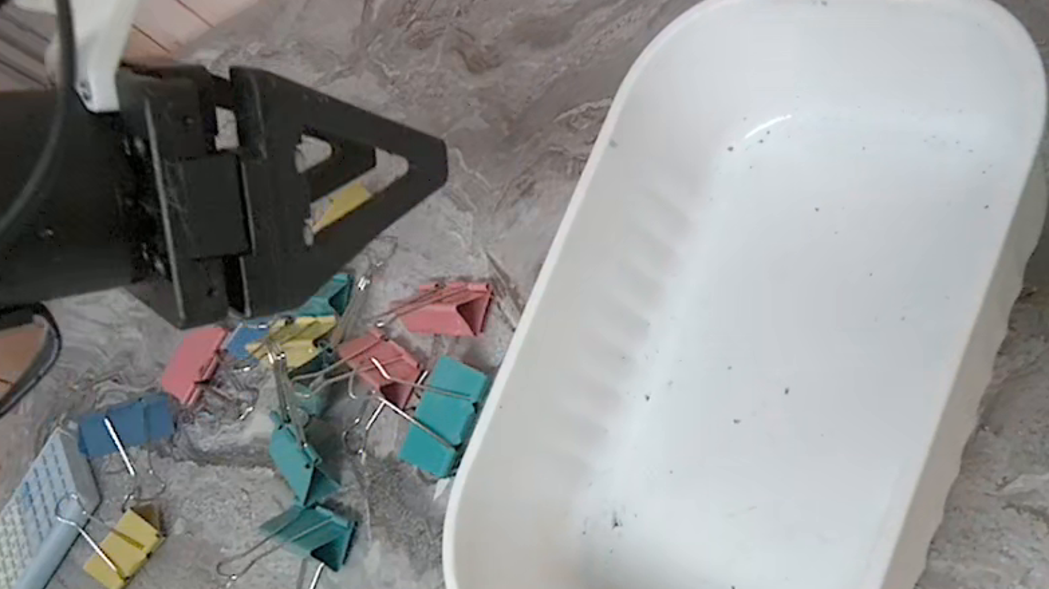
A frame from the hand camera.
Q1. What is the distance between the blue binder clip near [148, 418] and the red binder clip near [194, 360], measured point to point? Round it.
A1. About 5 cm.

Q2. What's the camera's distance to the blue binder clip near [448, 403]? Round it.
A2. About 45 cm.

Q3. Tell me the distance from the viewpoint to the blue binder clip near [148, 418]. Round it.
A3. About 58 cm.

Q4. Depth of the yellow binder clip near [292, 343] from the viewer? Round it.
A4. About 53 cm.

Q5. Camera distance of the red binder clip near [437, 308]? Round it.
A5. About 47 cm.

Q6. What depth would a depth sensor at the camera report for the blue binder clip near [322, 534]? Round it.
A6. About 45 cm.

